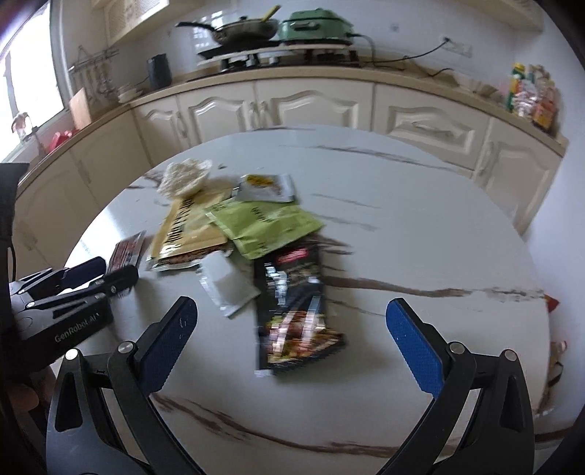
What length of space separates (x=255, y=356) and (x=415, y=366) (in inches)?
3.71

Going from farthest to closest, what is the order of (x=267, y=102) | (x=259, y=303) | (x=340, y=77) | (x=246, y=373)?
(x=267, y=102) > (x=340, y=77) > (x=259, y=303) > (x=246, y=373)

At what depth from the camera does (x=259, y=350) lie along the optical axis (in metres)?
0.127

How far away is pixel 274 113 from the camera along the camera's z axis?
29.09 inches

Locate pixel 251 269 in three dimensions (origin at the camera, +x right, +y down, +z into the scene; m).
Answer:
(-0.030, 0.027, 0.172)

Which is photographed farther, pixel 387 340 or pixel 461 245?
pixel 461 245

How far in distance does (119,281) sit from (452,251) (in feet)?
0.957

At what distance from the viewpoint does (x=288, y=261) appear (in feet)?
0.554

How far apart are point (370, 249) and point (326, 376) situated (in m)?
0.107

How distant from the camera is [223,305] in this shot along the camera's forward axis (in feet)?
0.497

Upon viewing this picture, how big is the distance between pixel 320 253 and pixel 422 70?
1.232 metres

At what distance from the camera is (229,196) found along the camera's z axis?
22.3cm

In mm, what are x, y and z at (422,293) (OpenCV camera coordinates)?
(99, 45, 144)

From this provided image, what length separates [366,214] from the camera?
0.681 ft

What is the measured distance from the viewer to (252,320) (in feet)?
0.469

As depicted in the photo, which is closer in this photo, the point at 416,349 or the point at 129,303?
the point at 416,349

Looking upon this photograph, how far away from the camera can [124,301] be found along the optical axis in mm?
153

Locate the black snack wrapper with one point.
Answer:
[296, 313]
